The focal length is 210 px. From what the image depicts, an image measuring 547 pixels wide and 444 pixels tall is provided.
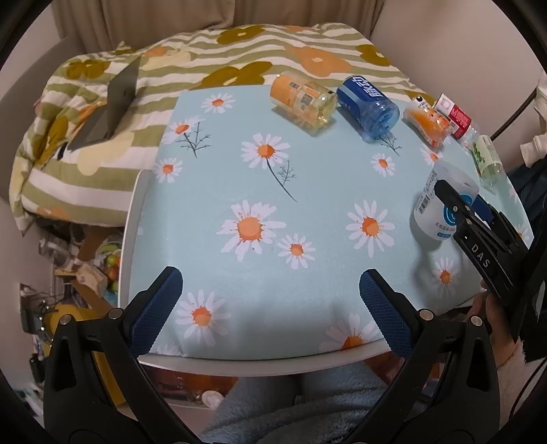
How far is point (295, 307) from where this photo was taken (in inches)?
7.10

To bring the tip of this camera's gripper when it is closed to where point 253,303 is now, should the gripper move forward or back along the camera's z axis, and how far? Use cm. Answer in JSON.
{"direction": "forward", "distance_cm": 5.0}

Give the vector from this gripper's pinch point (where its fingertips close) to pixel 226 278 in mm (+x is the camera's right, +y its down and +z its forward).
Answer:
(-44, 31, 59)

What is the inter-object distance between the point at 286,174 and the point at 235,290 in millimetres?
141

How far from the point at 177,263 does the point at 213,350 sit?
93mm

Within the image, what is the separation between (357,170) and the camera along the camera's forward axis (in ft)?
0.829

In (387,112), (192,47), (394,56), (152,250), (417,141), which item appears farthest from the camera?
(394,56)

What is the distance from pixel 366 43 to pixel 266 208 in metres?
1.250

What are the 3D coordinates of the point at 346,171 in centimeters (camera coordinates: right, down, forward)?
(9.3, -4.6, 25.0)

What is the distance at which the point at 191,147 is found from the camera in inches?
10.13

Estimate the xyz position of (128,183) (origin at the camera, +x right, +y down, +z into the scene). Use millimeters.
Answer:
(-427, -75, 518)

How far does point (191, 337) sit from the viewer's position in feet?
0.529

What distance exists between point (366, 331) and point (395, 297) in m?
0.126

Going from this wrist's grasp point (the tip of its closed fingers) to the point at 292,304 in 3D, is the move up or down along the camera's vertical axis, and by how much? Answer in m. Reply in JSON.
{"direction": "down", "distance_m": 0.054}

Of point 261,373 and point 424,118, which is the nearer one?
point 261,373

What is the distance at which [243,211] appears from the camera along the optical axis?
221 mm

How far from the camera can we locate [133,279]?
0.160 meters

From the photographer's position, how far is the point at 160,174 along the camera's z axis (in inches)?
9.26

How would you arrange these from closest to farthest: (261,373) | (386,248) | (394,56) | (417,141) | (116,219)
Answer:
(261,373) < (386,248) < (417,141) < (116,219) < (394,56)

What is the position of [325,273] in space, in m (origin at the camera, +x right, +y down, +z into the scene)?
(0.052, 0.064, 0.196)

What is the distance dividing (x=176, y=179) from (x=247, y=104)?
161 mm

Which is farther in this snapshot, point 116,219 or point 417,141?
point 116,219

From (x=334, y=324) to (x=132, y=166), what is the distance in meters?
0.617

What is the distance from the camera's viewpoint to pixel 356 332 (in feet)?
0.551

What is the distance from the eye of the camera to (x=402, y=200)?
236mm

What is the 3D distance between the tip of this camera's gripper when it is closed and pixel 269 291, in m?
0.070
